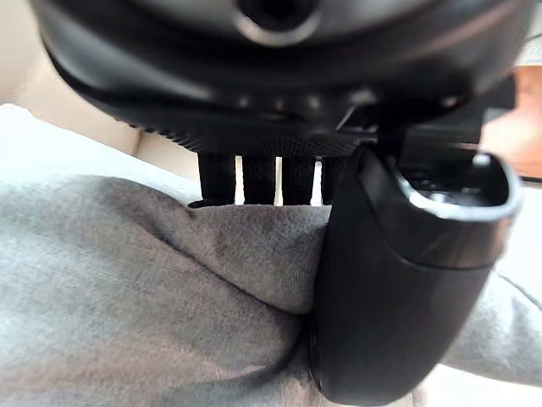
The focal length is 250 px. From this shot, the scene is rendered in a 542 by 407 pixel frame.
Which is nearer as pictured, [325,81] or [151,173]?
[325,81]

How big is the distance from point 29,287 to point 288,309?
6.0cm

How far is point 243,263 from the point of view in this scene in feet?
0.209

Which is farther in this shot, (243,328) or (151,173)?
(151,173)

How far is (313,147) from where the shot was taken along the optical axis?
7.0cm

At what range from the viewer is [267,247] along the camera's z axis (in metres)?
0.064

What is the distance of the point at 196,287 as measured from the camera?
62 mm

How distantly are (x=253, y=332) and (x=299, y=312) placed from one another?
0.045 ft

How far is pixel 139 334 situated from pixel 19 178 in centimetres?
5.0

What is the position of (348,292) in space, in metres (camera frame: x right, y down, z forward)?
(0.014, 0.016, 0.054)

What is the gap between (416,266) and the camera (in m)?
0.044

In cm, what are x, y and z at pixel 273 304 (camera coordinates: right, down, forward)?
(-0.2, 2.4, 6.8)

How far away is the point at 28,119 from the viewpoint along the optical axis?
0.126 metres

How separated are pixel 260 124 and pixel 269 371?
2.56 inches

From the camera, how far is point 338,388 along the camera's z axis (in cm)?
6.7

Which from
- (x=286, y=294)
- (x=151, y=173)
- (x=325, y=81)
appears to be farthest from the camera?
(x=151, y=173)

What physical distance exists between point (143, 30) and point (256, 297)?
6.0 centimetres

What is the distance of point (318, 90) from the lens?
0.154 feet

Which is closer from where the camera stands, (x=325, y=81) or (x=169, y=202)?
(x=325, y=81)

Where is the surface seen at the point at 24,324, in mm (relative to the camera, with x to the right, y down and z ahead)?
(-53, 22, 50)

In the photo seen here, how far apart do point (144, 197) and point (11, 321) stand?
37 millimetres

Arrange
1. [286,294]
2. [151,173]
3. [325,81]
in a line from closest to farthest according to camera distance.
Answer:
[325,81] → [286,294] → [151,173]

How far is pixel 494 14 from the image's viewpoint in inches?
1.40
